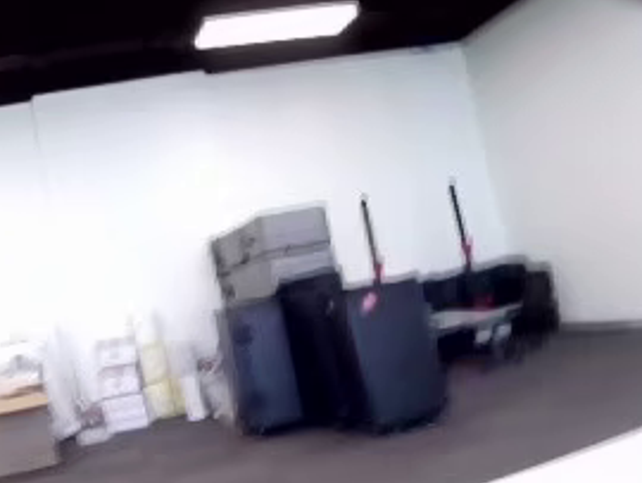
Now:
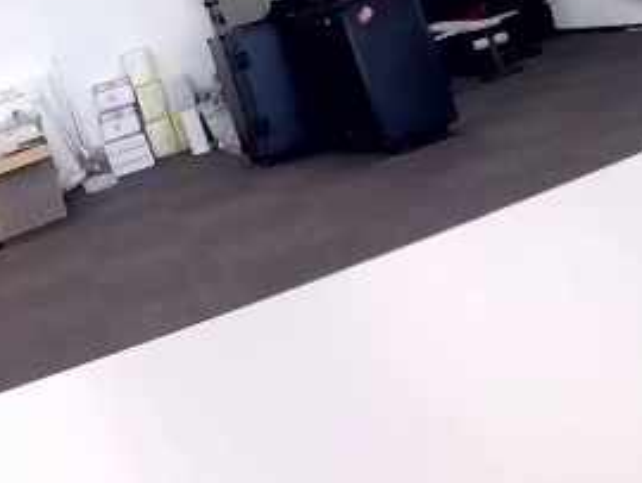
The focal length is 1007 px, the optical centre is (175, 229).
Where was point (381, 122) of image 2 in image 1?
[373, 404]
